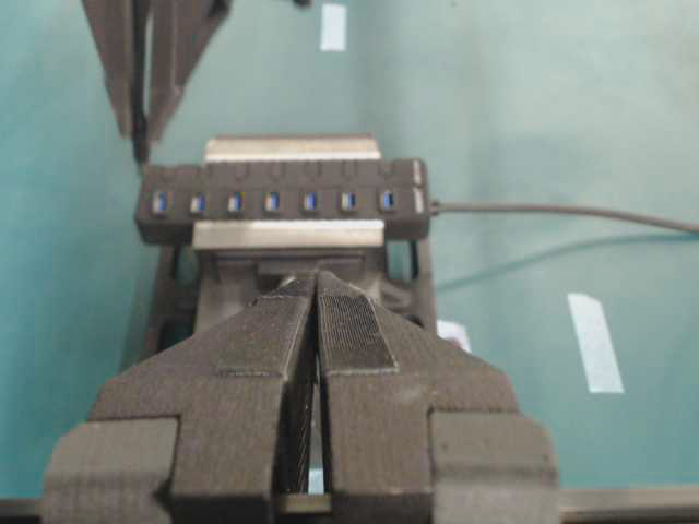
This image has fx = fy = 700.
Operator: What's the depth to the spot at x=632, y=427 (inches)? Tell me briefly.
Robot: From the viewpoint of this photo, the spot at x=632, y=427 is 12.3 inches away.
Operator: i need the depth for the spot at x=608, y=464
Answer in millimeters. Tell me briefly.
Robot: From the lens, the spot at x=608, y=464 is about 302 millimeters away.
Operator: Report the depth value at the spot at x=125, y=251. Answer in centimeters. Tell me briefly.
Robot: In camera coordinates, the spot at x=125, y=251 has a depth of 37.6 centimeters.
